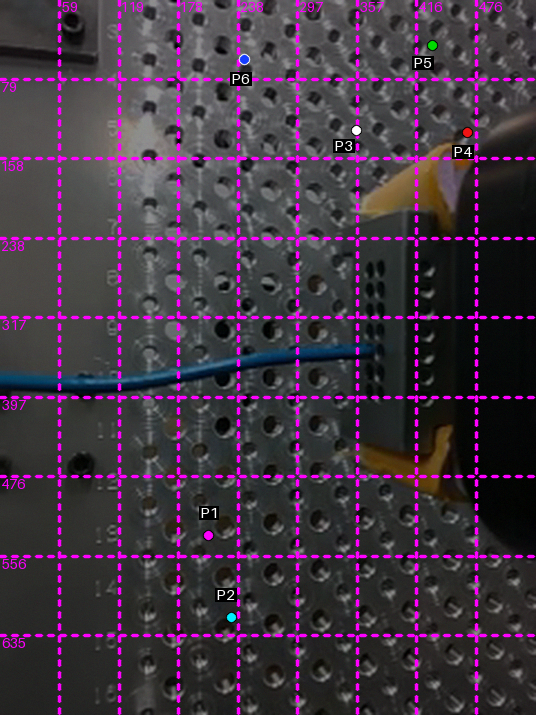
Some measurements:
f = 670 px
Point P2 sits 27 cm from the camera.
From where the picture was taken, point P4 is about 31 cm away.
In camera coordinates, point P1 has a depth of 27 cm.
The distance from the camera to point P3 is 30 cm.
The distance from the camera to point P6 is 29 cm.
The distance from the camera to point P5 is 31 cm.
